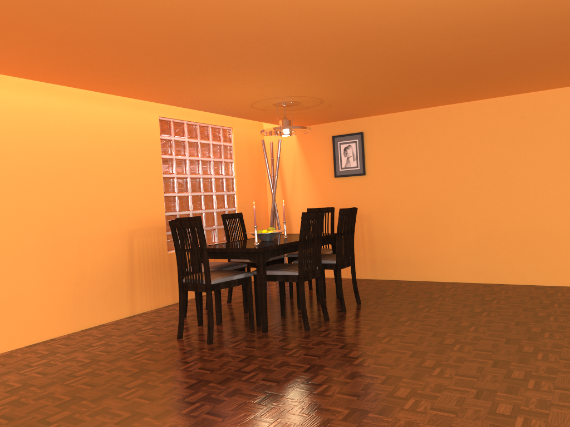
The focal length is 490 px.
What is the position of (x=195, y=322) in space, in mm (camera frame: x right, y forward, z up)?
(-686, 3769, -831)

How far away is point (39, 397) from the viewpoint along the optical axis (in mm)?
2401

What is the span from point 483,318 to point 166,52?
265cm

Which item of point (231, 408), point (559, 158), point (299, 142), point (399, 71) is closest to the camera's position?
point (231, 408)

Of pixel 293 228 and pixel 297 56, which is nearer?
pixel 297 56

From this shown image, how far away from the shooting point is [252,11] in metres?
2.14

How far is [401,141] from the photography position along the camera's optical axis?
499 centimetres

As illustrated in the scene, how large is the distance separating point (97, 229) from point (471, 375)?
9.44 feet

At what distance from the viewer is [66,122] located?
368 centimetres

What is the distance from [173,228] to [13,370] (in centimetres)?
123

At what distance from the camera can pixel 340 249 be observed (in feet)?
12.6

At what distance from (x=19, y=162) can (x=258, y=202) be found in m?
2.82

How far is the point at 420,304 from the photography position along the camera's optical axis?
3.92 meters

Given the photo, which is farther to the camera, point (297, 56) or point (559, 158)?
point (559, 158)

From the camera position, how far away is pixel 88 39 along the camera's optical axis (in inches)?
93.5

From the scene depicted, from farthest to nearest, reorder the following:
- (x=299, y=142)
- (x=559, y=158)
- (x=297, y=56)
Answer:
(x=299, y=142) → (x=559, y=158) → (x=297, y=56)

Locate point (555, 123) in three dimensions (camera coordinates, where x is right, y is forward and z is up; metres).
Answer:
(2.34, 4.27, 0.78)

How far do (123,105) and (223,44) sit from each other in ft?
6.18

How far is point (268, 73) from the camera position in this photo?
10.4 ft

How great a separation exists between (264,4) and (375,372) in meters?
1.80

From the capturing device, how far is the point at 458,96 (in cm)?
434

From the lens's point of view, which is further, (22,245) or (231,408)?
(22,245)

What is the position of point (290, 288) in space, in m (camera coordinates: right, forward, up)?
(0.05, 4.50, -0.69)
